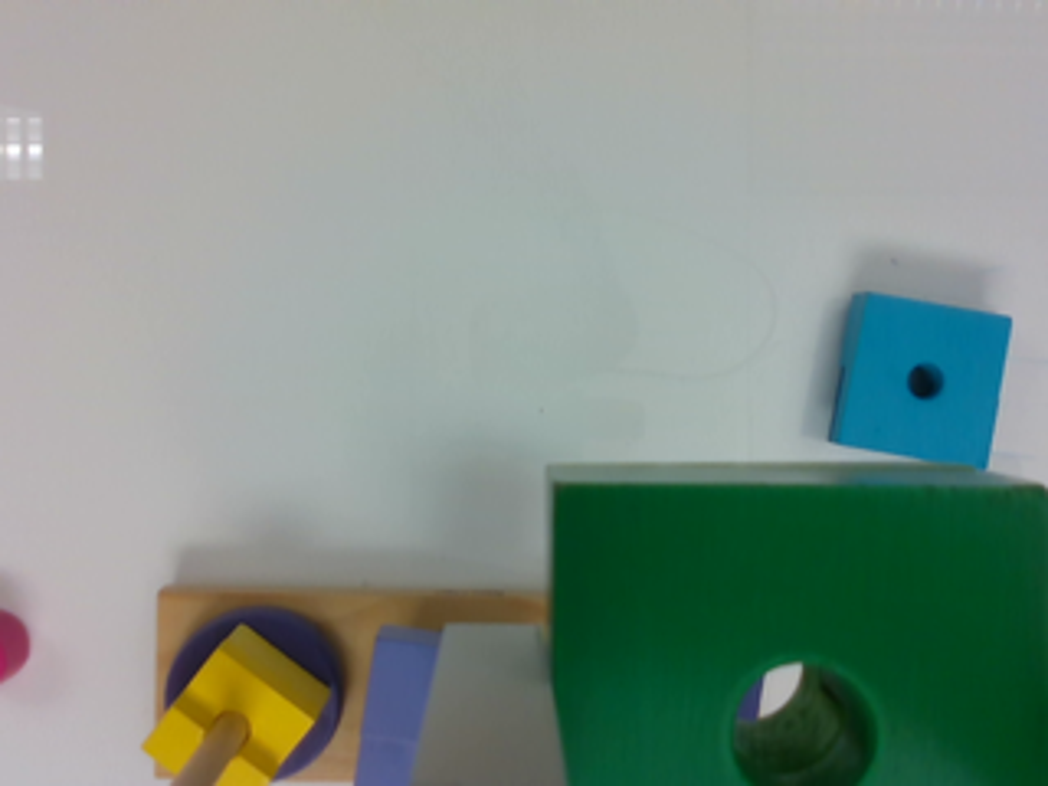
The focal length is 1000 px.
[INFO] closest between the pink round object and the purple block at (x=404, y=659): purple block
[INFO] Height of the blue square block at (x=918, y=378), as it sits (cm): 2.5
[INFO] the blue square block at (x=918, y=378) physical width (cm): 6.9
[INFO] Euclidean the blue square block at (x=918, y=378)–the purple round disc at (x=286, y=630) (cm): 30.8
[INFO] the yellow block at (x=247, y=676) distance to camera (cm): 41.1
